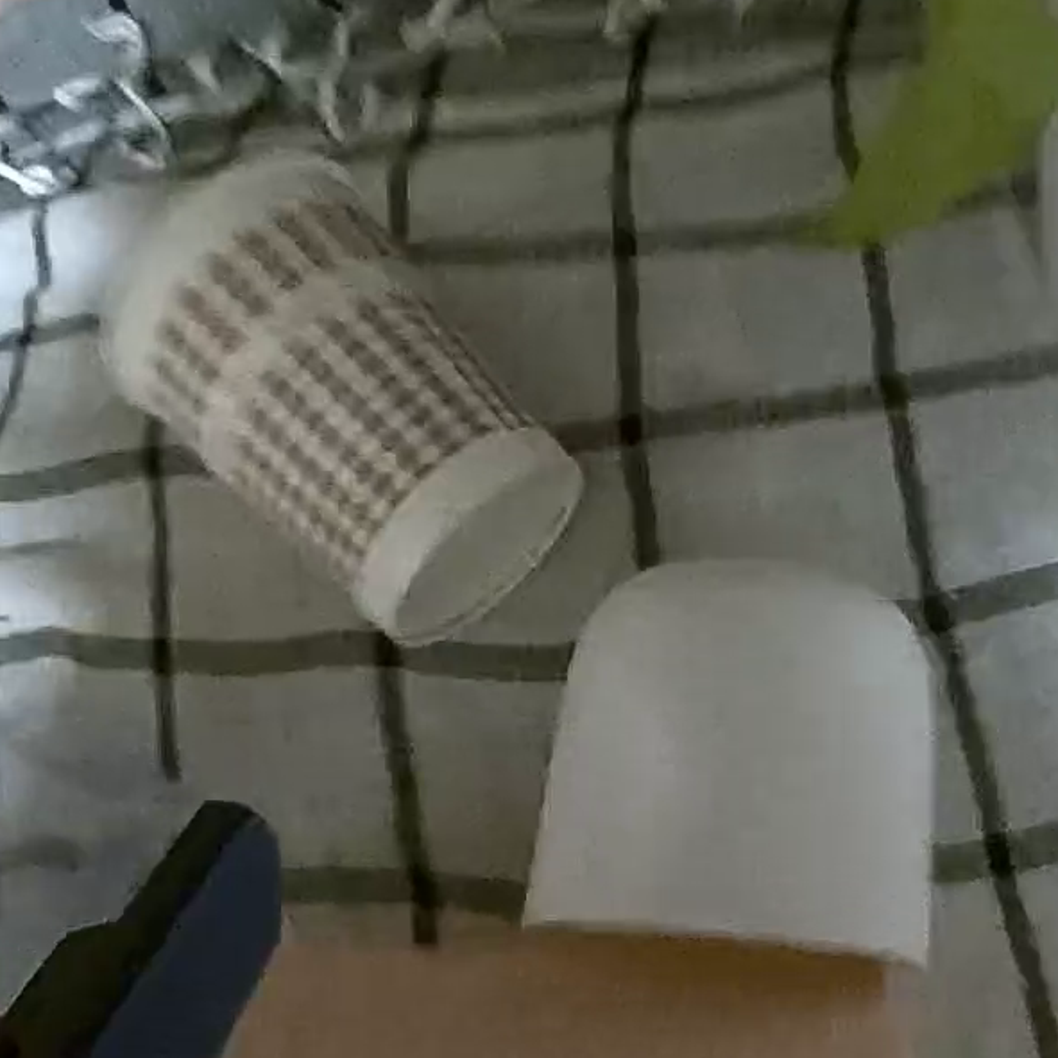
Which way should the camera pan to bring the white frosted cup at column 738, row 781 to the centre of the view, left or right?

Right.

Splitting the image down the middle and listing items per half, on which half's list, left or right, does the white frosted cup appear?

Right.

